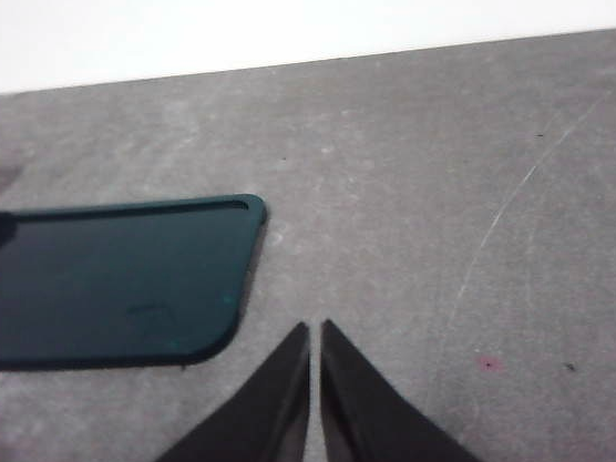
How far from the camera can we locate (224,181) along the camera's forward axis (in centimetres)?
44.2

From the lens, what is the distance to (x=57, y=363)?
0.930 ft

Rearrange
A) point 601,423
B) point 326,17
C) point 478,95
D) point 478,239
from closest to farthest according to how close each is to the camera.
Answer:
point 601,423, point 478,239, point 478,95, point 326,17

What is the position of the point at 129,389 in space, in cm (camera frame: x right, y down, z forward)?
(-9.4, 8.3, 26.7)

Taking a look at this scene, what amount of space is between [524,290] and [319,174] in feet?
0.658

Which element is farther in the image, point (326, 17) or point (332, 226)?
point (326, 17)

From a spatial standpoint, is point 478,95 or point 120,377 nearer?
point 120,377

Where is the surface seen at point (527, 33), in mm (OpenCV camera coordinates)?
(290, -261, 653)

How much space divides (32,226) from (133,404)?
22.9 centimetres

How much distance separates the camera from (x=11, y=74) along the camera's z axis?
0.729 m

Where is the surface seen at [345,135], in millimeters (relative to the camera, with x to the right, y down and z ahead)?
(36, -93, 485)

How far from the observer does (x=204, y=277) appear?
328 mm

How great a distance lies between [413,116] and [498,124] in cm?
8.2

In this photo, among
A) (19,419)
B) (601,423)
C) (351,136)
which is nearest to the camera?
(601,423)

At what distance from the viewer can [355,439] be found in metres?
0.077

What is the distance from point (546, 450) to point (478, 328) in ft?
0.231

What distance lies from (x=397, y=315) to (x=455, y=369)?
46 mm

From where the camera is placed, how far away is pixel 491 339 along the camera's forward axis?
261mm

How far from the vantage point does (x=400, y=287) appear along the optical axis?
0.301m

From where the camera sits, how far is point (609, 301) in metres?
0.271

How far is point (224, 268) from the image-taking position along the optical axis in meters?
0.332

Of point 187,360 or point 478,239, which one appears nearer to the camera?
point 187,360
